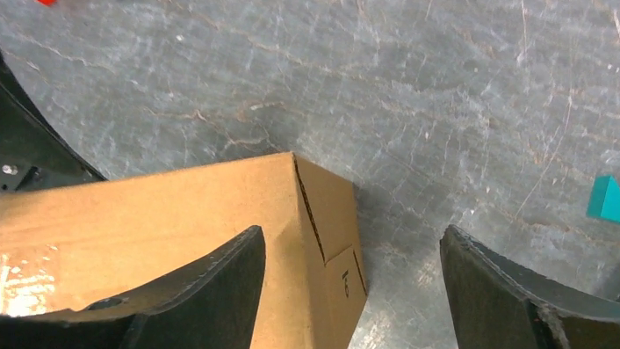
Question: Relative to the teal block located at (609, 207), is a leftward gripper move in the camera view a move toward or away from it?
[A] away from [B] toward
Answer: A

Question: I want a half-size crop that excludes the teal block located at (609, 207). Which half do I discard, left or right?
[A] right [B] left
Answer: A

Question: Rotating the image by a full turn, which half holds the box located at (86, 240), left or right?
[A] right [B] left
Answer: B

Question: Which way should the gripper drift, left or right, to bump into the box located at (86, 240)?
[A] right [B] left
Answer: B

